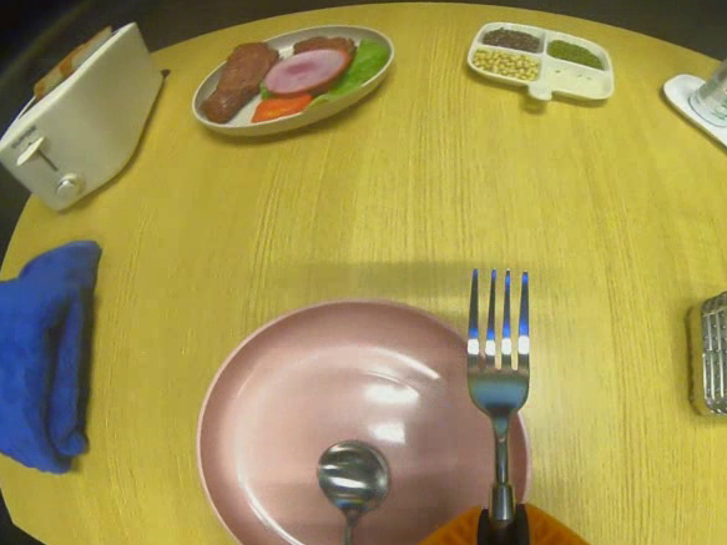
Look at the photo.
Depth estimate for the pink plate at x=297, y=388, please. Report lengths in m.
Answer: 0.244
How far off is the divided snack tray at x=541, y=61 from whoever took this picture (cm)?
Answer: 35.7
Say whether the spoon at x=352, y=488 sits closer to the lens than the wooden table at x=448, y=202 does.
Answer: Yes
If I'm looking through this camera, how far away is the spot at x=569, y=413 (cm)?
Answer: 21.6
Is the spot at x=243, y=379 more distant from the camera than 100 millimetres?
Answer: Yes
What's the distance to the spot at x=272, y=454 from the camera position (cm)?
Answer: 22.9
